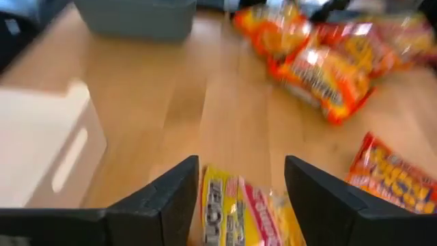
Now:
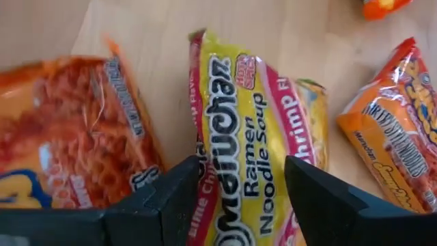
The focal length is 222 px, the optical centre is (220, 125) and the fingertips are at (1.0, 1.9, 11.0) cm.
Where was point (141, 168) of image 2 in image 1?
out of view
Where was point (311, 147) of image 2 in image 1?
[278, 237]
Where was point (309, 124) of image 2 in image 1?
[277, 222]
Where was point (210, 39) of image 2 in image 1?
[211, 169]
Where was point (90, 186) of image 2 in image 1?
out of view
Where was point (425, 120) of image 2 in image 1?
[406, 193]
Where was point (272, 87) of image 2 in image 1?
[249, 197]
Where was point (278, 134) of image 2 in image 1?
[253, 228]
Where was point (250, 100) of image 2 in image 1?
[233, 205]
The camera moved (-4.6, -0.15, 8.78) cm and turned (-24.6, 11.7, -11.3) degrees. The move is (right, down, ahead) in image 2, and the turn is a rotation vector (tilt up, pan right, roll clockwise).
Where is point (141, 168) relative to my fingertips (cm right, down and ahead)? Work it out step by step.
Same point in image 1: out of view, so can't triangulate
Depth by eye ≈ 10.1 cm
Right of the camera = (x − centre x) × depth / focal length = (141 − 220) × 10.1 / 222 = -3.6 cm
Down from the camera = (y − centre y) × depth / focal length = (168 − 125) × 10.1 / 222 = 2.0 cm
From the fingertips = (right, down, depth) − fingertips = (-3.6, 2.0, 10.1) − (1.0, 1.9, 11.0) = (-4.6, 0.1, -0.9) cm
Would closing now pinch that exact spot? maybe
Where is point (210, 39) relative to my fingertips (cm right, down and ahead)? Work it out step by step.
Same point in image 1: (211, 169)
Lens distortion: small
Without the rotation = (211, 169) rotated by (24.6, -11.7, 11.3) degrees = (165, 65)
Shift in x = 165 − 210 = -45 px
Pixels from centre = 165 − 220 = -55 px
Depth = (focal length × move right − pixels from centre × move ahead) / shift = (222 × (-4.6) − (-55) × 8.78) / (-45) = (-1021.2 − (-482.9)) / (-45) = -538.3 / (-45) = 12.0 cm
Right of the camera = (x − centre x) × depth / focal length = (210 − 220) × 12.0 / 222 = -0.5 cm
Down from the camera = (y − centre y) × depth / focal length = (39 − 125) × 12.0 / 222 = -4.6 cm
From the fingertips = (right, down, depth) − fingertips = (-0.5, -4.6, 12.0) − (1.0, 1.9, 11.0) = (-1.5, -6.5, 1.0) cm
Would closing now pinch that exact spot? no
